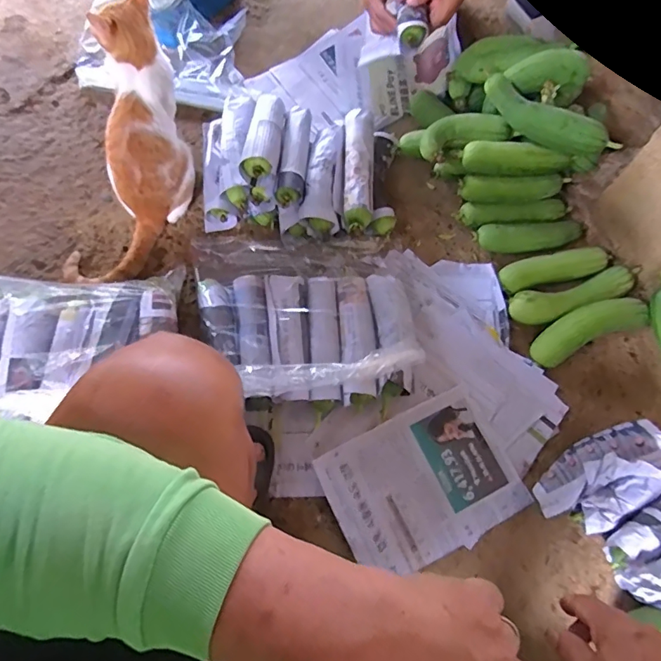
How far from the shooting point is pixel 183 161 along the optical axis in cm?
80.8

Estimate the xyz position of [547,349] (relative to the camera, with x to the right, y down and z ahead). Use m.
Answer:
(0.346, 0.031, 0.780)

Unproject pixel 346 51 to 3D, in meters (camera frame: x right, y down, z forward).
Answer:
(0.032, -0.574, 1.007)

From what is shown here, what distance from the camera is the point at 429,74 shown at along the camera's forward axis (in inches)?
38.36

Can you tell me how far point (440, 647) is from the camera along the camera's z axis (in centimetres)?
21.5

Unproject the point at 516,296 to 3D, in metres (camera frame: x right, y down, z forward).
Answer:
(0.307, -0.056, 0.808)

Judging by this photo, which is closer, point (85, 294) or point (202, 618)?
point (202, 618)

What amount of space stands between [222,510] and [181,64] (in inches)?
40.29

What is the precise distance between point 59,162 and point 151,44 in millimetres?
359

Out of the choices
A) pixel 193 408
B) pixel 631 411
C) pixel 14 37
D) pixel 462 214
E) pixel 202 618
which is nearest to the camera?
pixel 202 618

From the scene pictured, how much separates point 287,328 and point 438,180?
42.1 cm

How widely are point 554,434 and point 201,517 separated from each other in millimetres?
674

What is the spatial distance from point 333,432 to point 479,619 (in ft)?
1.67

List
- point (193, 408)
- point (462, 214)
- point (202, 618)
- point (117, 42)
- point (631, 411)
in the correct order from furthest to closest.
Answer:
1. point (462, 214)
2. point (631, 411)
3. point (117, 42)
4. point (193, 408)
5. point (202, 618)

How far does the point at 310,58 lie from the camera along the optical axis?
3.316ft

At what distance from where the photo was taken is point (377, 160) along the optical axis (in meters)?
0.87

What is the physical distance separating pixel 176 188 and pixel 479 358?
572mm

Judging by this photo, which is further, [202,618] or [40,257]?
[40,257]

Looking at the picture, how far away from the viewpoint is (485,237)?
2.843 ft

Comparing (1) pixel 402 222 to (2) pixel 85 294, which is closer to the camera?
(2) pixel 85 294

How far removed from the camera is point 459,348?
797 millimetres

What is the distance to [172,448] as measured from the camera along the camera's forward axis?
0.30m

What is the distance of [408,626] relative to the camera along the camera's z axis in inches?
8.38
